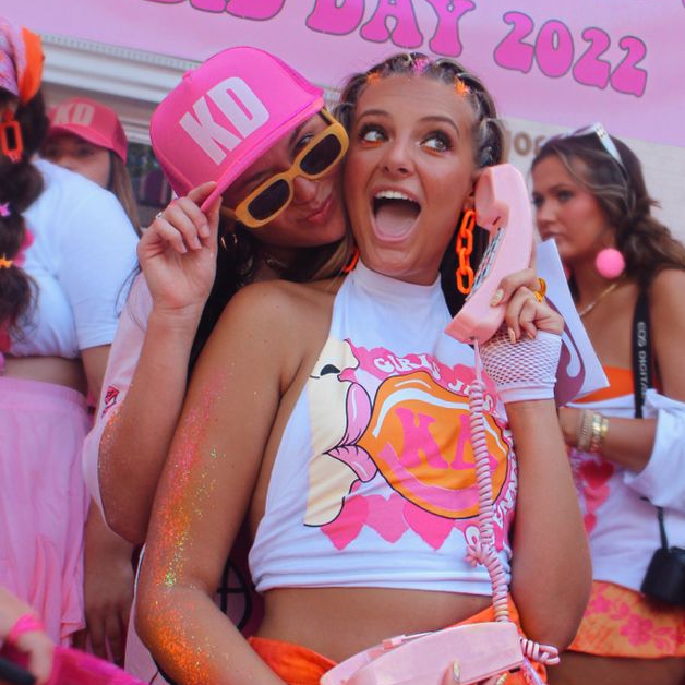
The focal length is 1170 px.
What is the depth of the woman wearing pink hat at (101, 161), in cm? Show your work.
Endpoints: (51, 108), (139, 232)
Real span ≈ 41.1 cm
Span in the image = √((139 − 51)² + (232 − 108)²) = 152 px
Depth = focal length × real span ÷ span in the image = 1170 × 41.1 ÷ 152 = 316.4 cm
